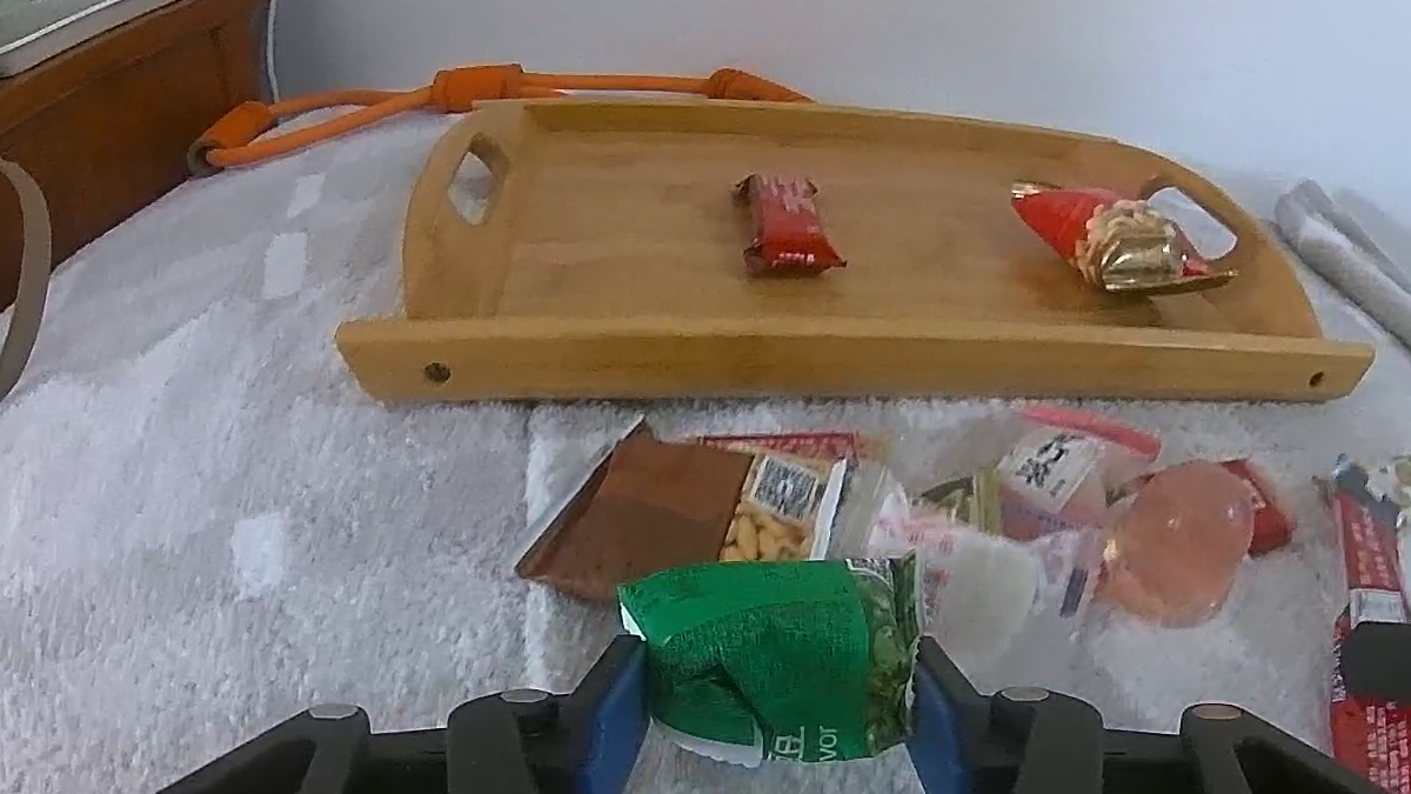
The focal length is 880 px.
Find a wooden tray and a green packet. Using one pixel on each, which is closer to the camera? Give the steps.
Wooden tray: pixel (599, 278), depth ≈ 30.7 cm
Green packet: pixel (769, 660), depth ≈ 13.6 cm
Comparison: 13.6 < 30.7
Closer: green packet
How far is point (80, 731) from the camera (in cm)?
16.2
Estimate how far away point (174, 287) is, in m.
0.322
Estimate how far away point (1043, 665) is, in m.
0.193
